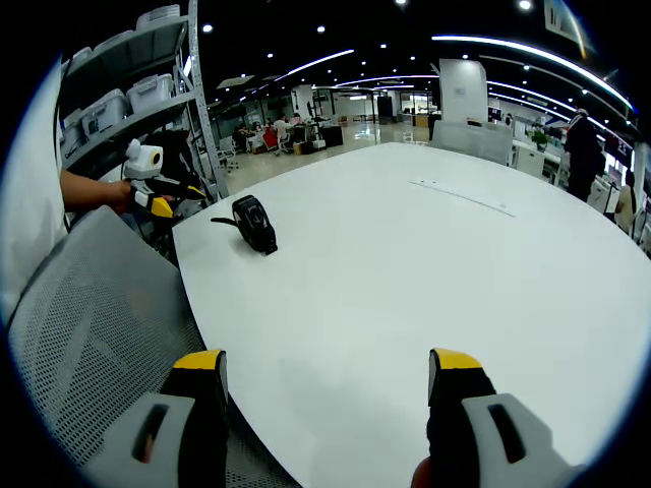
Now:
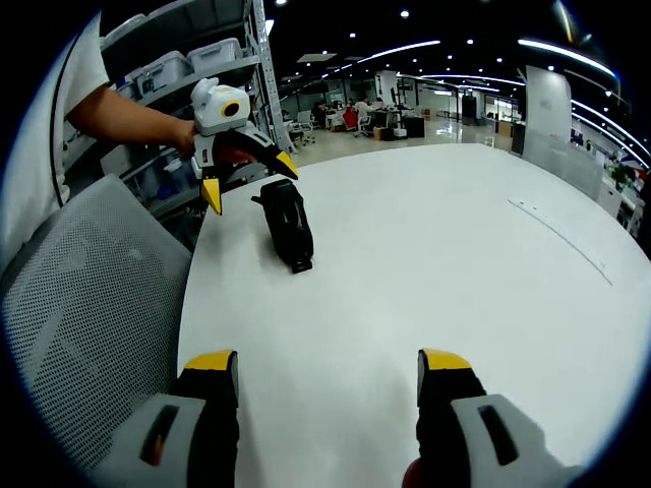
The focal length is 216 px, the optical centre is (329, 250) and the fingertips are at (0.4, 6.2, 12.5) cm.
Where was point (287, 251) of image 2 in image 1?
[260, 243]
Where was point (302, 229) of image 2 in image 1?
[267, 226]
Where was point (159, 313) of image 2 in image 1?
[169, 315]
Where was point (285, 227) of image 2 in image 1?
[256, 226]
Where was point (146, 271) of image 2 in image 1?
[148, 282]
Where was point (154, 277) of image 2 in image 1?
[155, 285]
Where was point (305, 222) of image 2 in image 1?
[267, 220]
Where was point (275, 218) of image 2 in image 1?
[249, 219]
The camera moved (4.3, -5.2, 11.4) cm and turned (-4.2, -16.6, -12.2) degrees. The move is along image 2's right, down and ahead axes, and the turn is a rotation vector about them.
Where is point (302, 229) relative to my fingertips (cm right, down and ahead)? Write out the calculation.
Match in image 1: (267, 226)
Lens distortion: small
Corrected for the turn = (267, 226) rotated by (4.2, 16.6, 12.2) degrees = (338, 205)
Disparity in x = 338 − 302 = 36 px
Pixels from centre = 338 − 329 = 9 px
Depth = (focal length × move right − pixels from centre × move ahead) / disparity = (216 × 4.3 − 9 × 11.4) / 36 = (928.8 − 102.6) / 36 = 826.2 / 36 = 23.0 cm
Right of the camera = (x − centre x) × depth / focal length = (302 − 329) × 23.0 / 216 = -2.9 cm
Down from the camera = (y − centre y) × depth / focal length = (229 − 250) × 23.0 / 216 = -2.2 cm
From the fingertips = (right, down, depth) − fingertips = (-2.9, -2.2, 23.0) − (0.4, 6.2, 12.5) = (-3.3, -8.4, 10.5) cm
Would the fingertips close on that exact spot? no
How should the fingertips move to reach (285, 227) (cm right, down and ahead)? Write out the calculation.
Match in image 1: (256, 226)
Lens distortion: small
Corrected for the turn = (256, 226) rotated by (4.2, 16.6, 12.2) degrees = (328, 203)
Disparity in x = 328 − 285 = 43 px
Pixels from centre = 328 − 329 = -1 px
Depth = (focal length × move right − pixels from centre × move ahead) / disparity = (216 × 4.3 − (-1) × 11.4) / 43 = (928.8 − (-11.4)) / 43 = 940.2 / 43 = 21.9 cm
Right of the camera ≈ -4.6 cm
Down from the camera ≈ -2.5 cm
From the fingertips = (right, down, depth) − fingertips = (-4.6, -2.5, 21.9) − (0.4, 6.2, 12.5) = (-5.0, -8.7, 9.4) cm
Would the fingertips close on that exact spot? no
